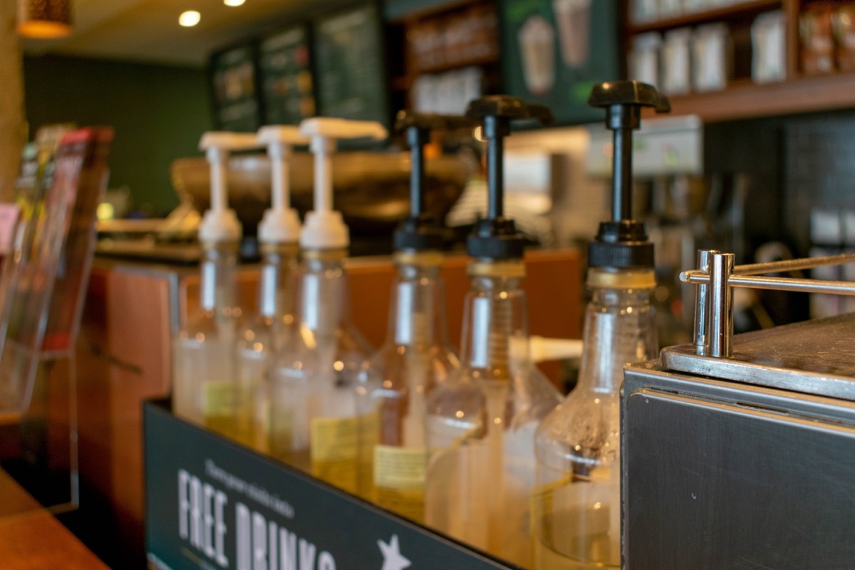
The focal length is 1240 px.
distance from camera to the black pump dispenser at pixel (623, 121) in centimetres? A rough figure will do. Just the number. 88
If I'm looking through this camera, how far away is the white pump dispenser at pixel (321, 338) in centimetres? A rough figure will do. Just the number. 103
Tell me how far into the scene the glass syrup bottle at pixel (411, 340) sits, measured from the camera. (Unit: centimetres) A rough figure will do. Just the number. 98
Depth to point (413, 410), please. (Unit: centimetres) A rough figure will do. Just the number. 97
